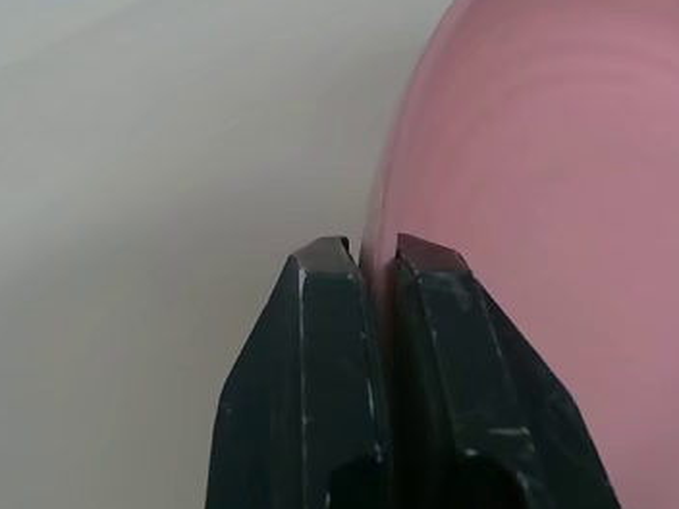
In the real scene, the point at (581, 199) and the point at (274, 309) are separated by 10 centimetres, point to point.
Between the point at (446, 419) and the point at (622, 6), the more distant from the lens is the point at (622, 6).
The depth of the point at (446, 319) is 8 centimetres.
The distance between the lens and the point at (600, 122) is 16 centimetres.
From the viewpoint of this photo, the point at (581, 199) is 16 centimetres away.
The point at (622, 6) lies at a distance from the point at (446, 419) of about 13 centimetres.
